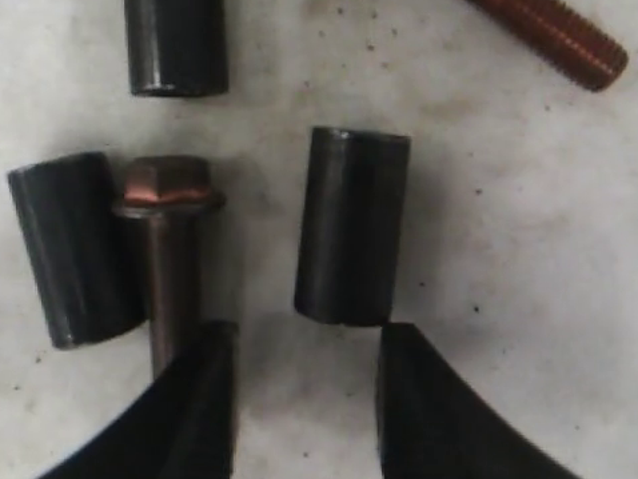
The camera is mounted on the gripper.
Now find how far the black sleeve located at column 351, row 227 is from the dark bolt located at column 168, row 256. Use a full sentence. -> Taking depth into account, the dark bolt located at column 168, row 256 and the black sleeve located at column 351, row 227 are 3.5 cm apart.
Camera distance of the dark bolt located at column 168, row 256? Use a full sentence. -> The dark bolt located at column 168, row 256 has a depth from the camera of 12.2 cm.
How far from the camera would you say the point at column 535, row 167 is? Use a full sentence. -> From where the picture was taken, the point at column 535, row 167 is about 12.3 cm away.
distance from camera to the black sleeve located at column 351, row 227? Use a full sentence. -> The distance from the camera to the black sleeve located at column 351, row 227 is 11.2 cm.
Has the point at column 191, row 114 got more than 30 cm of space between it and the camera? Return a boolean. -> false
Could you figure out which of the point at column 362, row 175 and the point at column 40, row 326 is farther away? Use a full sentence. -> Of the pair the point at column 362, row 175 and the point at column 40, row 326, the one farther out is the point at column 40, row 326.
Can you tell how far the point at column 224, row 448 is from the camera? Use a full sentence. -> In this image, the depth of the point at column 224, row 448 is roughly 10.5 cm.
